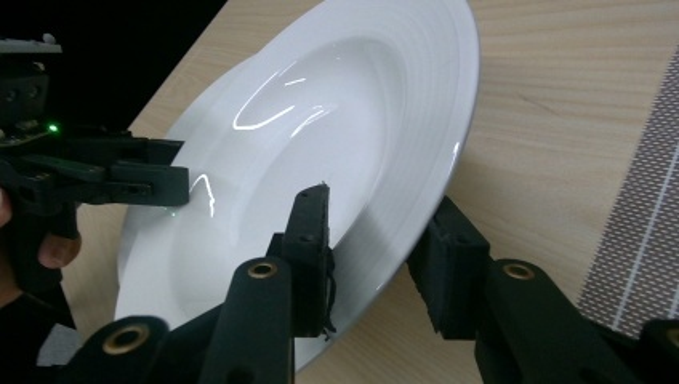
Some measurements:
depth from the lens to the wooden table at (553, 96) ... 0.181 m
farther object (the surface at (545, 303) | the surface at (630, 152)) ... the surface at (630, 152)
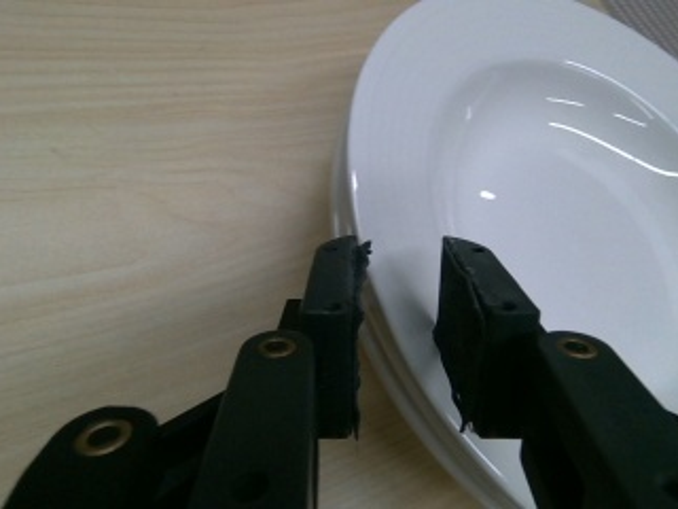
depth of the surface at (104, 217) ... 0.152 m
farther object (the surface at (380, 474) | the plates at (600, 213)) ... the plates at (600, 213)
